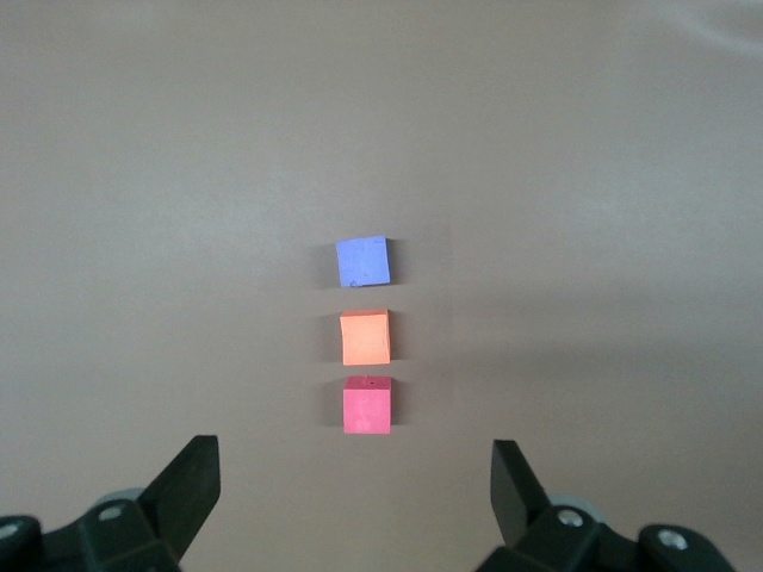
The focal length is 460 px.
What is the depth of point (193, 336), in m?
0.65
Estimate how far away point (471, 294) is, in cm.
63.5
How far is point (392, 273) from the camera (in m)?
0.64
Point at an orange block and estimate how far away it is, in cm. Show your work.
Position in the image: (364, 327)
Endpoints: (363, 310), (367, 363)
Size in the image = sqrt((367 - 363)^2 + (363 - 310)^2) = 53 px
True size ≈ 6.8 cm
Distance from the camera = focal length * true size / size in the image = 460 * 6.8 / 53 = 59.0 cm
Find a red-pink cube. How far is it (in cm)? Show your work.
Position in the image: (366, 393)
Endpoints: (367, 377), (367, 433)
Size in the image = 433 - 377 = 56 px
True size ≈ 7.3 cm
Distance from the camera = focal length * true size / size in the image = 460 * 7.3 / 56 = 60.0 cm
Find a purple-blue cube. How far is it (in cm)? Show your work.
Position in the image: (364, 265)
Endpoints: (339, 264), (387, 259)
Size in the image = sqrt((387 - 339)^2 + (264 - 259)^2) = 48 px
True size ≈ 5.9 cm
Distance from the camera = focal length * true size / size in the image = 460 * 5.9 / 48 = 56.5 cm
